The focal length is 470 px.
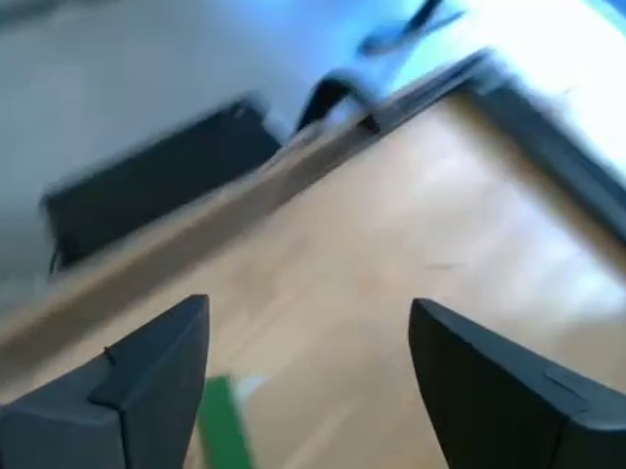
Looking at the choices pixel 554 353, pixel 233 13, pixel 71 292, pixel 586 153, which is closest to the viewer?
pixel 71 292

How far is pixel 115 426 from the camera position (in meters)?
0.055

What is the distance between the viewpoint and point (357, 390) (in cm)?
32.4

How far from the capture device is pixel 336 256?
366 mm

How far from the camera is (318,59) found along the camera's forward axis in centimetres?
182.9

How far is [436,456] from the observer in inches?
12.72

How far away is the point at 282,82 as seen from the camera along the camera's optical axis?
5.607 feet

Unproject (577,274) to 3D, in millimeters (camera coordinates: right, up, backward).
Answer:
(242, -36, -449)

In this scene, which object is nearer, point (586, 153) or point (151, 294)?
point (151, 294)

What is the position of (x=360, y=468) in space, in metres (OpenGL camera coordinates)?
(0.030, -0.151, -0.301)

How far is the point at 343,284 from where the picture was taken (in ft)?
1.171

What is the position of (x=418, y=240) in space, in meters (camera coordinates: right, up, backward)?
(0.087, -0.005, -0.402)

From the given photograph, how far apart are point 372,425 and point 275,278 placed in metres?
0.119

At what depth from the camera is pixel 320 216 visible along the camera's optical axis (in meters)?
0.377

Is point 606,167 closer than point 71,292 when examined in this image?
No

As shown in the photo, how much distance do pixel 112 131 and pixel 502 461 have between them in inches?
58.57

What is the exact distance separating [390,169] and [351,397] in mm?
206

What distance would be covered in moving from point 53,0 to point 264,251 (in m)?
1.670

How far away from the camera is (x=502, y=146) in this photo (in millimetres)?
497

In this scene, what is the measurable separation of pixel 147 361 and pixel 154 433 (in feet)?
0.035

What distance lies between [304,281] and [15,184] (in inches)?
46.15

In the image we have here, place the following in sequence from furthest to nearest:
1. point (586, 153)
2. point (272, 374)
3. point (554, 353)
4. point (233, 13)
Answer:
1. point (233, 13)
2. point (586, 153)
3. point (554, 353)
4. point (272, 374)

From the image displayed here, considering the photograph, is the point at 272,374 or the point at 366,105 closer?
the point at 272,374
